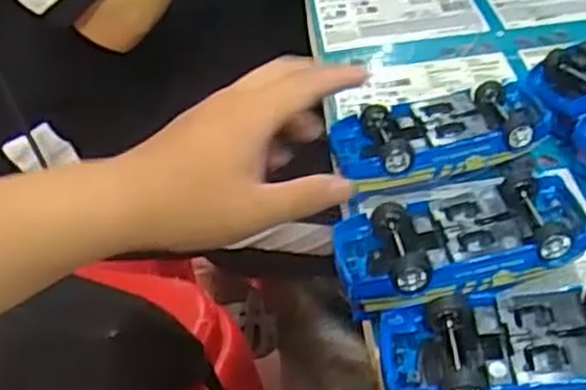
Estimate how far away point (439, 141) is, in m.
0.483
